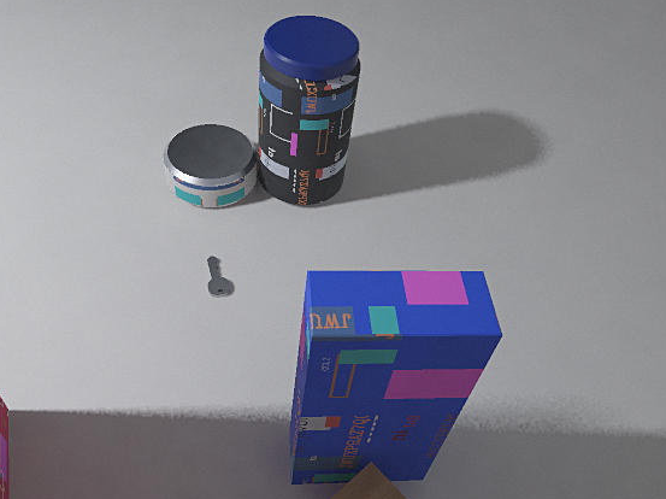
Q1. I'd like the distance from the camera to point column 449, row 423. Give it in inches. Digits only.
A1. 14.0

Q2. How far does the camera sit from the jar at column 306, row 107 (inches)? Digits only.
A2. 19.3

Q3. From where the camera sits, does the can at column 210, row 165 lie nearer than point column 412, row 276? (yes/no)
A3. no

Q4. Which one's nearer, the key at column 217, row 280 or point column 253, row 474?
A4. point column 253, row 474

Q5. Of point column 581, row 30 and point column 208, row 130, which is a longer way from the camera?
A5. point column 581, row 30

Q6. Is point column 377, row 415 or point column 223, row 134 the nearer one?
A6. point column 377, row 415

